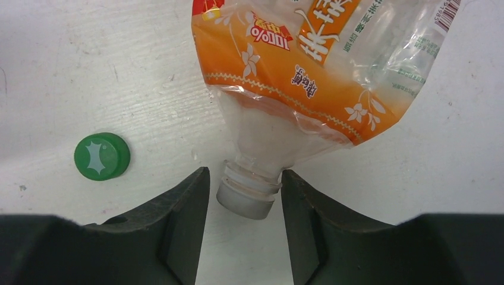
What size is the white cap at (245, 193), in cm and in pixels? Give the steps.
True size ≈ 3.0 cm
Endpoints: (220, 183), (272, 204)
Size in the image = sqrt((272 - 220)^2 + (204 - 183)^2) = 56 px
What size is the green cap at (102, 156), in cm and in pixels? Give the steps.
True size ≈ 2.9 cm
Endpoints: (102, 133), (102, 180)
Size in the image = 180 - 133 = 47 px
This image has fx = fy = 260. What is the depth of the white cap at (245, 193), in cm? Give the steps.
Distance = focal length * true size / size in the image = 260 * 3.0 / 56 = 13.9 cm
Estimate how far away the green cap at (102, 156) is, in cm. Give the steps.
Distance = focal length * true size / size in the image = 260 * 2.9 / 47 = 16.0 cm
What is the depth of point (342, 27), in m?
0.110
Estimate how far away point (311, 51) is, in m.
0.108
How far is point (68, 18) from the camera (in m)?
0.159
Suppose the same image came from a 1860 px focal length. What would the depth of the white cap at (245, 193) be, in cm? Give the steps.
Distance = focal length * true size / size in the image = 1860 * 3.0 / 56 = 99.6 cm
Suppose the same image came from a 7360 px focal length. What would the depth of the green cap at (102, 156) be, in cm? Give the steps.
Distance = focal length * true size / size in the image = 7360 * 2.9 / 47 = 454.1 cm
